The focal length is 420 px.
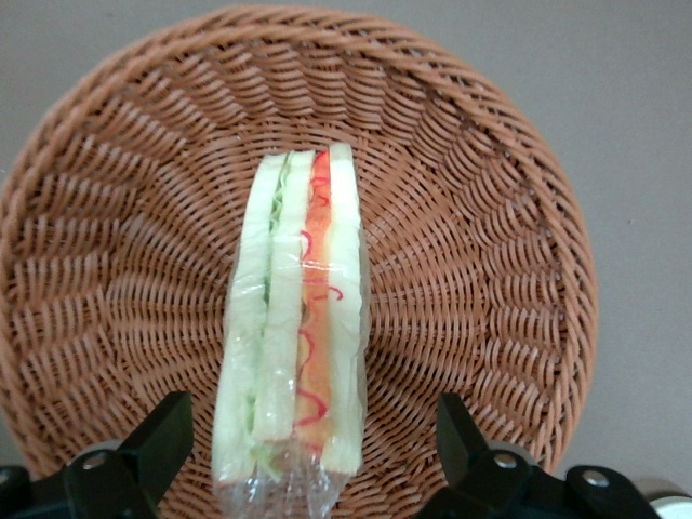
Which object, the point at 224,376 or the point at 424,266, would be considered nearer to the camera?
the point at 224,376

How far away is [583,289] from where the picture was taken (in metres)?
0.192

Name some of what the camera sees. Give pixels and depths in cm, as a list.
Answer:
- basket (476,249): 23.2 cm
- sandwich (294,336): 14.4 cm

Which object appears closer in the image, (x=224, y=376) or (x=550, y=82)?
(x=224, y=376)

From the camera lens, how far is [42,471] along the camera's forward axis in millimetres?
208

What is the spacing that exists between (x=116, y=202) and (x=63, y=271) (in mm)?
46

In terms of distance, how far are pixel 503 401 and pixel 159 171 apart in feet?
0.744

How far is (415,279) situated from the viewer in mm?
237

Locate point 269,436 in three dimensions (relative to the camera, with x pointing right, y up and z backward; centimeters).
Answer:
(-2.4, -5.3, -12.8)

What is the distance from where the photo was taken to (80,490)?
9.4 centimetres

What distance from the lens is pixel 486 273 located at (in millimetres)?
233

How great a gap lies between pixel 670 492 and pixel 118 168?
381 millimetres

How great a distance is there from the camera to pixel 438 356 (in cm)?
24.2

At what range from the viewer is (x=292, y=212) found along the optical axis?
0.176m

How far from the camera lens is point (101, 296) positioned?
240 mm

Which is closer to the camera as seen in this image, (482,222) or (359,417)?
(359,417)

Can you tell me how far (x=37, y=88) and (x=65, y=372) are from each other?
164 millimetres

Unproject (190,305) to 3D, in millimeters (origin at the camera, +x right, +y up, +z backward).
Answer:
(-91, -23, -242)
